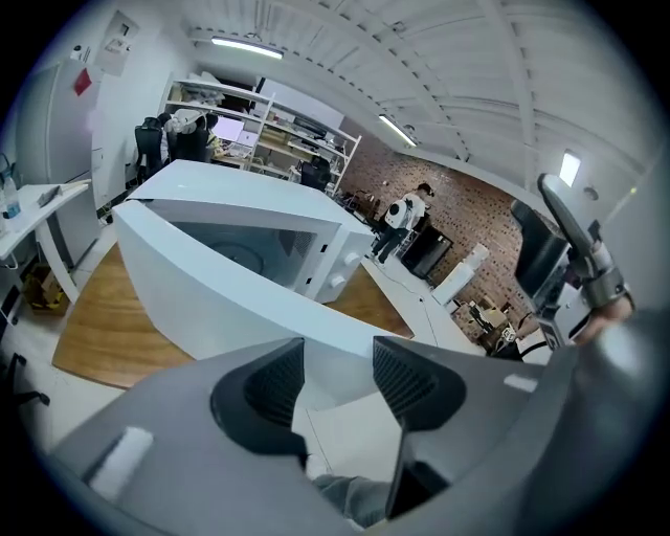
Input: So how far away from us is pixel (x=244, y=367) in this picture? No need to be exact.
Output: 0.05 meters.
